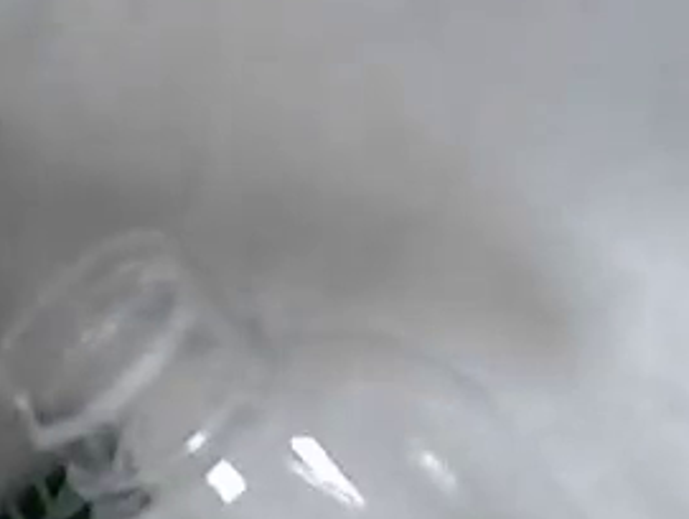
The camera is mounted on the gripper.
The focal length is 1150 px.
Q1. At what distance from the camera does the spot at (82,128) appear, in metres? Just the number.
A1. 0.109

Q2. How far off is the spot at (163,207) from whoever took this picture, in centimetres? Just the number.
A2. 11.3

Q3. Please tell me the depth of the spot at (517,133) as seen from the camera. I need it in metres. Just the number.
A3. 0.126

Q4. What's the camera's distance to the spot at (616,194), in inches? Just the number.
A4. 5.2

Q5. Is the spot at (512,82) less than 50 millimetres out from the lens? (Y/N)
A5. N.

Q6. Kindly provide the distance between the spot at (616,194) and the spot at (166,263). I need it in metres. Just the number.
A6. 0.051

